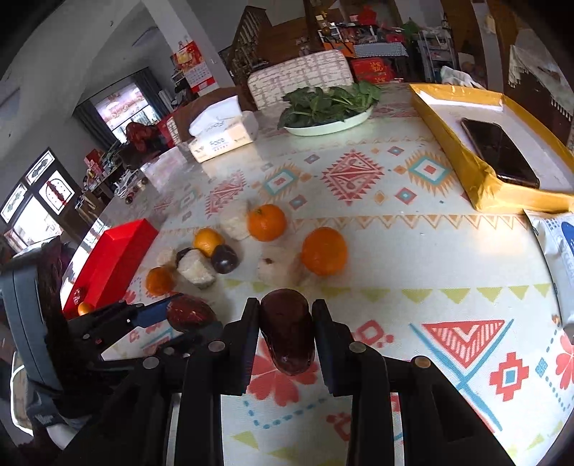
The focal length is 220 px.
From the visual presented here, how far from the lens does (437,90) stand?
25.9cm

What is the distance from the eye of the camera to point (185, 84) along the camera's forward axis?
2105 mm

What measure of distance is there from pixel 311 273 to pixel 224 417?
0.440 ft

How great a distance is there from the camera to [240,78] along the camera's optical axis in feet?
8.45

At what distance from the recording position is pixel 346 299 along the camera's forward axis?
0.15 m

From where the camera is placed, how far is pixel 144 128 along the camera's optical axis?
9.065ft

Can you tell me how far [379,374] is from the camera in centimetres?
6.1

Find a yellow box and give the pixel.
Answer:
(477, 179)

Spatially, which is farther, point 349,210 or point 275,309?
point 349,210

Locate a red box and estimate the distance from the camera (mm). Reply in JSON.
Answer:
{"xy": [111, 258], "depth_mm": 363}

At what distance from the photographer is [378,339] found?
124mm

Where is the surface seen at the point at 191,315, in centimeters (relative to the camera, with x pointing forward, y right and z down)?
(14.8, -6.8, 5.0)

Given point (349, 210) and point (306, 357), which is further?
point (349, 210)

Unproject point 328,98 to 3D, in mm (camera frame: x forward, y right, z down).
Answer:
(276, 68, -228)

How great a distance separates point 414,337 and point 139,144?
407.5cm

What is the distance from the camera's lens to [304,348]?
10.4 centimetres

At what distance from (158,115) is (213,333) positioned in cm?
741.3

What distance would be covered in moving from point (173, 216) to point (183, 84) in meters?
3.00

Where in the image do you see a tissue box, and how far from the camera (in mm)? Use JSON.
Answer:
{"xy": [219, 140], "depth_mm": 407}

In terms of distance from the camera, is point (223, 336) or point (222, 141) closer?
point (223, 336)
